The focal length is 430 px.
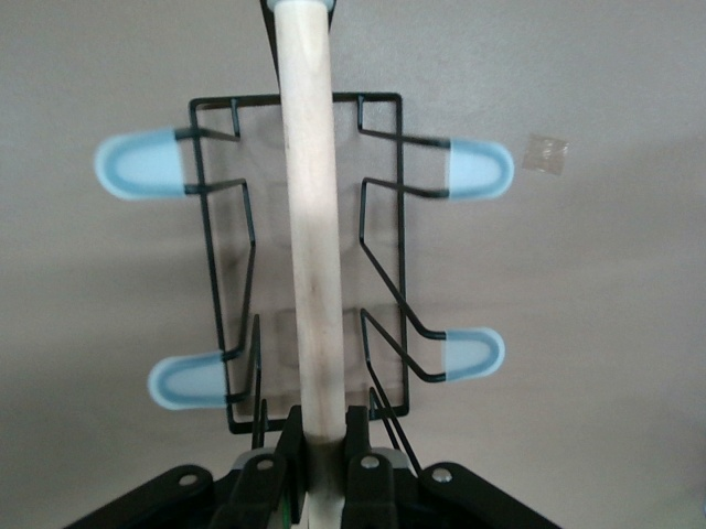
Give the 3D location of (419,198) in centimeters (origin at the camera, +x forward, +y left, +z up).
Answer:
(30.0, -4.4, 4.9)

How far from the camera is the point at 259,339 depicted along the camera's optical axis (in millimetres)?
311

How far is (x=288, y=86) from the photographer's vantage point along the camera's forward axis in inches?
4.29

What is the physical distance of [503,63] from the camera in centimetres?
28.4

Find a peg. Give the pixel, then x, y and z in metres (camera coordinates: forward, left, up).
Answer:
(137, 166), at (0.125, 0.065, 0.030)

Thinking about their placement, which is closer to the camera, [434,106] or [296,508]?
[296,508]

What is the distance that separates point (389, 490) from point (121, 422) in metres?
0.288

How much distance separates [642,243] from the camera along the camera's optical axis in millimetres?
321

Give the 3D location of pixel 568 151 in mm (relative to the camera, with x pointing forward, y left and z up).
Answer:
(301, -150, 83)

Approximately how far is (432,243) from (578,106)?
138mm

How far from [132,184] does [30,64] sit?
21.4cm

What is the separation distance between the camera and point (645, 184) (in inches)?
12.24

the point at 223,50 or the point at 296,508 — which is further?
the point at 223,50

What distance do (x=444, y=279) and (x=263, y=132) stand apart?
162 mm

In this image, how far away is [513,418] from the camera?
34.5 cm

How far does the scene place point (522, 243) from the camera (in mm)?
313

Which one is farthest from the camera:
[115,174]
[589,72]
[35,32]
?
[589,72]

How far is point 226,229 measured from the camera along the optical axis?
0.293m
